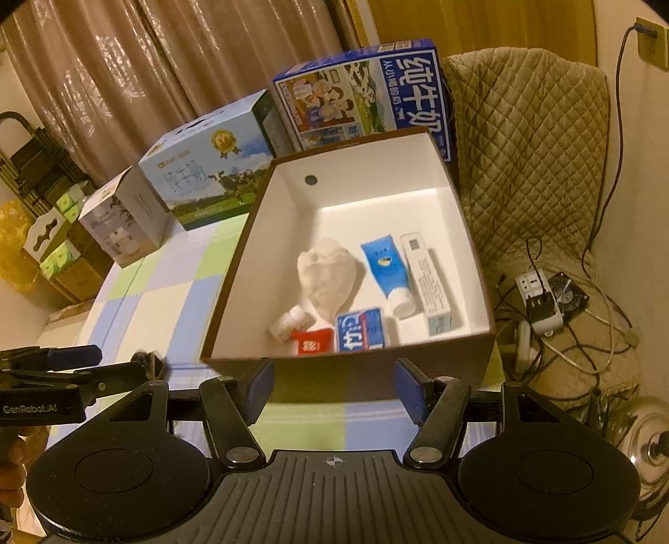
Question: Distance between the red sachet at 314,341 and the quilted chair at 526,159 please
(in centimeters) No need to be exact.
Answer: Close to 56 cm.

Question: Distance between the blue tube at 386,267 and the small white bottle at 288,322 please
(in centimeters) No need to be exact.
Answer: Close to 14 cm.

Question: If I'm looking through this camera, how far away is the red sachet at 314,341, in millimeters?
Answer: Around 361 mm.

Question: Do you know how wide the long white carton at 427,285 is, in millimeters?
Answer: Approximately 29 mm.

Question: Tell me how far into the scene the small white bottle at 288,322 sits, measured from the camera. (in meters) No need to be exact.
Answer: Its depth is about 0.37 m.

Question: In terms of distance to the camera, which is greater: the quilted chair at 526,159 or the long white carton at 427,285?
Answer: The quilted chair.

